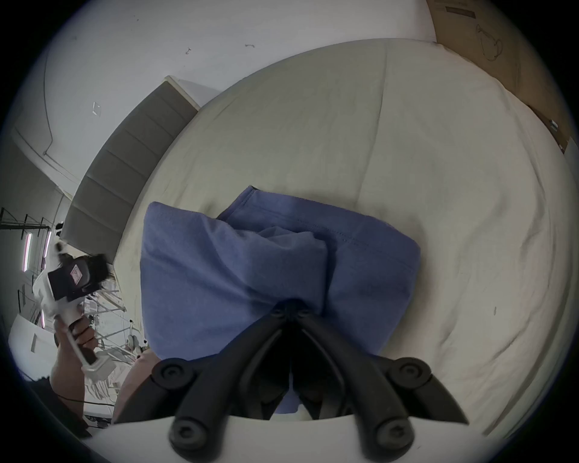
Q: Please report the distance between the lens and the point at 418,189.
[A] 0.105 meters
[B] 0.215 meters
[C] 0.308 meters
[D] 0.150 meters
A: A
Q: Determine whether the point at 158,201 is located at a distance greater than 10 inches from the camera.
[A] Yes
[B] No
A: A
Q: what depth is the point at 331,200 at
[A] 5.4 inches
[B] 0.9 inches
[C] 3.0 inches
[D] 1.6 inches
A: A
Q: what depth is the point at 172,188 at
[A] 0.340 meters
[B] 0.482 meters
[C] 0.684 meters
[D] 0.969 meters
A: A
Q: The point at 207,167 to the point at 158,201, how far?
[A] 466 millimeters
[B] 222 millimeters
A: B
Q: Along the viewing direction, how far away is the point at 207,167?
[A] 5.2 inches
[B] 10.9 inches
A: B
